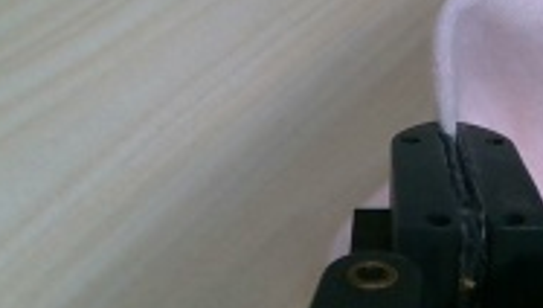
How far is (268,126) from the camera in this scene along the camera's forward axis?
219mm

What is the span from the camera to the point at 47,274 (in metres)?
0.196

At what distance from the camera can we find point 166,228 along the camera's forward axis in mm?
203

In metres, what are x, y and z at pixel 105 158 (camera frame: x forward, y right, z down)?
(0.210, -0.050, 0.001)

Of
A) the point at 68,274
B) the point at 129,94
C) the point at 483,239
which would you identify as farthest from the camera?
the point at 129,94

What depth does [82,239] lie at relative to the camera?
0.656ft

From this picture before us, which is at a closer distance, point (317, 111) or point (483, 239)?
point (483, 239)

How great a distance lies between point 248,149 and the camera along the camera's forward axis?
215 millimetres

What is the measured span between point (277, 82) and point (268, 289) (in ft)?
0.235

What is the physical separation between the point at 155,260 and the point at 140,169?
0.029 metres

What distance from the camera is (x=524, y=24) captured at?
12.7cm

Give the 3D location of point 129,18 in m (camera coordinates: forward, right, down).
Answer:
(0.229, -0.047, -0.046)

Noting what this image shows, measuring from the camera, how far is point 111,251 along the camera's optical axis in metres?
0.199

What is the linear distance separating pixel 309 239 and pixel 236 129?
44 millimetres

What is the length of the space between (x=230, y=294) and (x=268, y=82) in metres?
0.074

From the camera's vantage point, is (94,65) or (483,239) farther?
(94,65)

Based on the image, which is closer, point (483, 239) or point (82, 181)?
point (483, 239)

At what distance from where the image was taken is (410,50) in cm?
23.5

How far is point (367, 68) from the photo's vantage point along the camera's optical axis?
0.231 m

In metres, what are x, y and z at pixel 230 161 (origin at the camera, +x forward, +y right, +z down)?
(0.213, -0.012, 0.002)

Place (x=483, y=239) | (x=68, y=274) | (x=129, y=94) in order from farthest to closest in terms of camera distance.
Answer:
(x=129, y=94) → (x=68, y=274) → (x=483, y=239)

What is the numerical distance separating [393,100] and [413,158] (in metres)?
0.135

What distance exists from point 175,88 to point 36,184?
51mm
